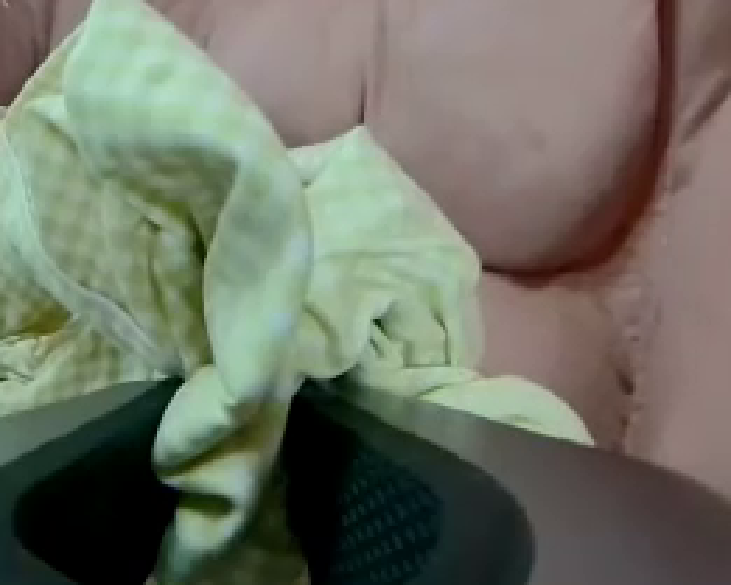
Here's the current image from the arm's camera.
Q1. Need depth of pixel column 494, row 160 from the camera. A rough figure will do.
A1. about 17 cm

Q2. Depth reading at pixel column 567, row 244? A rough figure will do.
A2. about 17 cm

Q3. What is the distance between the camera and pixel column 32, row 32? A rough figure will do.
A3. about 18 cm

Q4. From pixel column 567, row 244, how far is pixel column 32, row 32? A rough figure will do.
A4. about 32 cm

